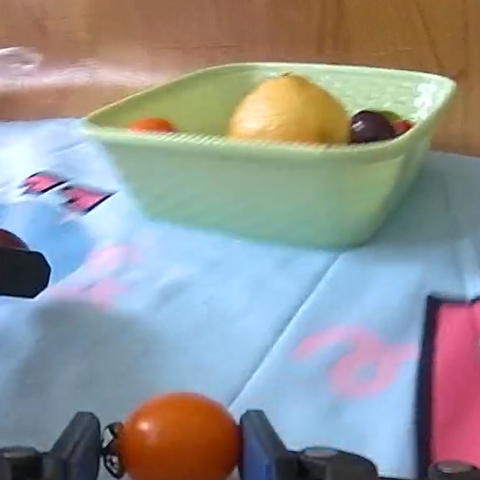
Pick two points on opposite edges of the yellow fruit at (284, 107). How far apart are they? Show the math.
Physical size: about 5.5 cm
Opposite edges: (238, 105), (347, 111)
Size in the image = sqrt((347 - 238)^2 + (111 - 105)^2) = 109 px
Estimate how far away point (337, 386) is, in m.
0.191
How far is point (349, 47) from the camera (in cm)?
40.5
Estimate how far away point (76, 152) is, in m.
0.435
